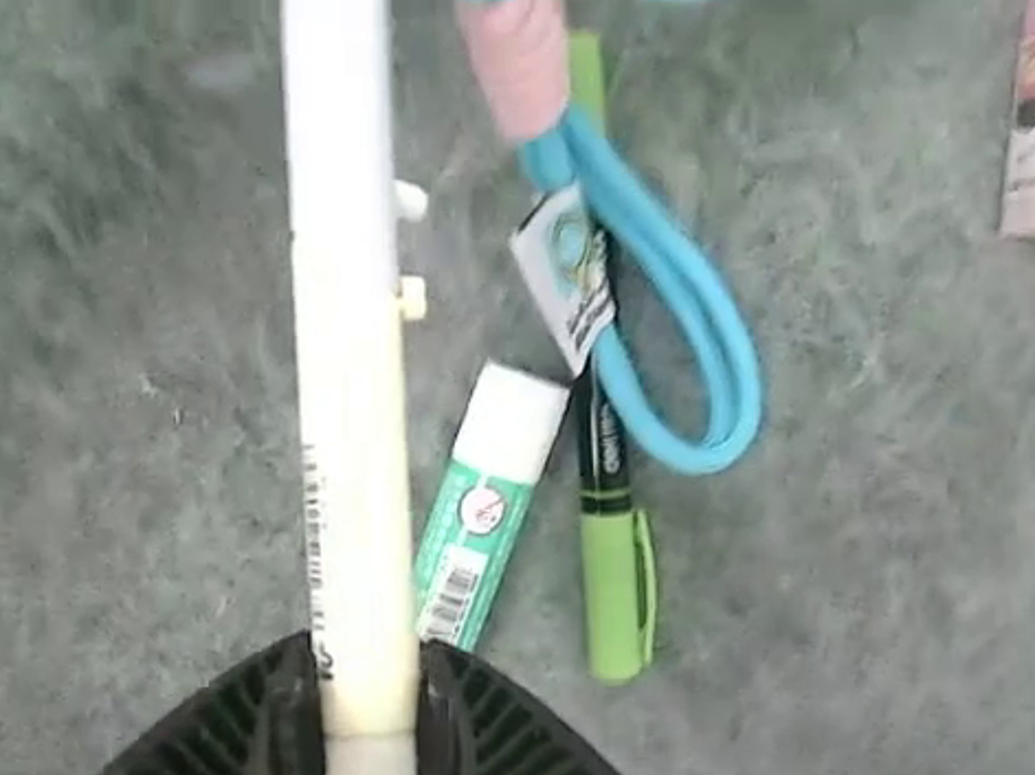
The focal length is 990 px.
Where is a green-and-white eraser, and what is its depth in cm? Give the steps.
Pixel: (486, 510)
Opposite edges: (438, 492), (521, 522)
Size in pixels = sqrt((521 - 438)^2 + (522 - 492)^2) = 88 px
Actual size ≈ 1.9 cm
Distance = focal length * actual size / size in pixels = 990 * 1.9 / 88 = 21.4 cm
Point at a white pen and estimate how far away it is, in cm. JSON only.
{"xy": [348, 358], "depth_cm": 12.5}
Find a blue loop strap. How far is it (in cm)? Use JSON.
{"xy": [680, 308], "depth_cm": 21.8}
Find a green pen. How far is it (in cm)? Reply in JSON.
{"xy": [611, 523], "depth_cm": 22.3}
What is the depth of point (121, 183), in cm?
21.1
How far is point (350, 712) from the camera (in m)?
0.13
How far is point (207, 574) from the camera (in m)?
0.23
